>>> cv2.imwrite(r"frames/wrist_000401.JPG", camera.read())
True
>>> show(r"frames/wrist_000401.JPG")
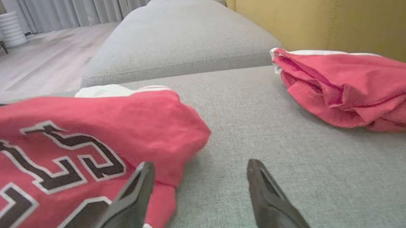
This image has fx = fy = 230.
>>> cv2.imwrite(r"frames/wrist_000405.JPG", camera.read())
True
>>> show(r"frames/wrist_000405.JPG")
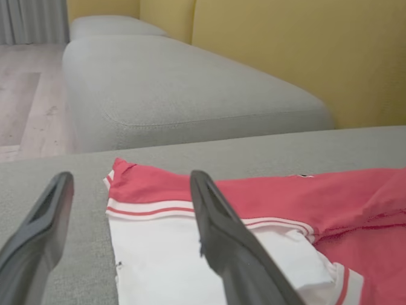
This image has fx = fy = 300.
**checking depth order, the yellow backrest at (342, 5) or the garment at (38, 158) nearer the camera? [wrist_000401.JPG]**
The garment, by the look of it.

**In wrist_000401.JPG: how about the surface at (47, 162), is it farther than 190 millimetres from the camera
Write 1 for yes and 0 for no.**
0

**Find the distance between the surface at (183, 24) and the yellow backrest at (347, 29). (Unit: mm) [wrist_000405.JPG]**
approx 1069 millimetres

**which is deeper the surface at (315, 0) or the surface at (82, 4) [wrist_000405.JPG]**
I think the surface at (82, 4).

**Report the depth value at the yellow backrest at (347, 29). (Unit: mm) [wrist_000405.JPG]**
I'd estimate 771 millimetres.

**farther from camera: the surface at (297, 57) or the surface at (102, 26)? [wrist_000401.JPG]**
It would be the surface at (102, 26).

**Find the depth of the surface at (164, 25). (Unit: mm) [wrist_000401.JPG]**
Estimated at 784 millimetres.

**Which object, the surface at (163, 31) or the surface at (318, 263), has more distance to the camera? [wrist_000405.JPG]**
The surface at (163, 31) is further.

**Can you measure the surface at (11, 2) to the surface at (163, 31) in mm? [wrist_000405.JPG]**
Best guess: 2172 millimetres.

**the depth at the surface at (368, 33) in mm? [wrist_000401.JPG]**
It's roughly 503 millimetres from the lens.

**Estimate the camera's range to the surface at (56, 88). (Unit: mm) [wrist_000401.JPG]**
Roughly 1449 millimetres from the viewpoint.

